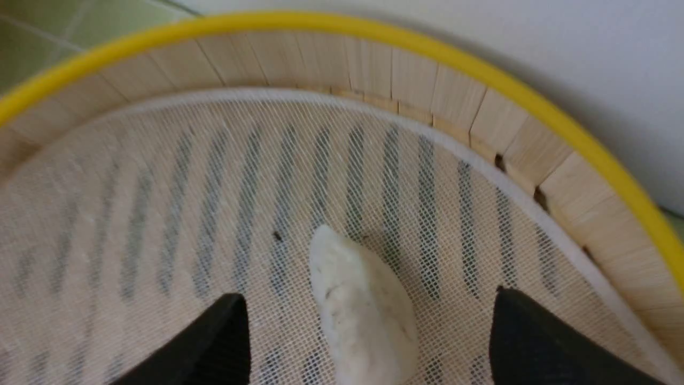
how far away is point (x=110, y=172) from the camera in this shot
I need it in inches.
7.2 inches from the camera.

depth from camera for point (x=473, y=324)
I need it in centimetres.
About 16.3 centimetres.

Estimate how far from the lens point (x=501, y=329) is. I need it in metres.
Somewhere near 0.110 metres.

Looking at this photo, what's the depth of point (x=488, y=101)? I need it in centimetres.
That's 16.7 centimetres.

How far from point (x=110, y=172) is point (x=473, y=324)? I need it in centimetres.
Roughly 14.3 centimetres in a straight line.

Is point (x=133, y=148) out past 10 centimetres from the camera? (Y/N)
Y

